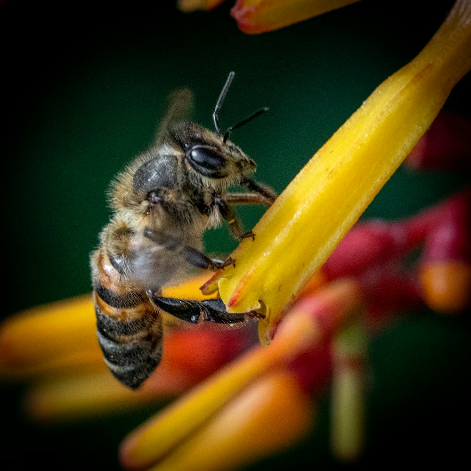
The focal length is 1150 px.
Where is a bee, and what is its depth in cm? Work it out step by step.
Position in the image: (168, 234)
Endpoints: (116, 376), (231, 72)
Size in the image = sqrt((231 - 116)^2 + (376 - 72)^2) = 325 px
Real size: about 1.5 cm
Distance = focal length * real size / size in the image = 1150 * 1.5 / 325 = 5.3 cm
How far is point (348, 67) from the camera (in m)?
0.074
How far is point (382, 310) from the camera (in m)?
0.064
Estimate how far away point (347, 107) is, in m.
0.075
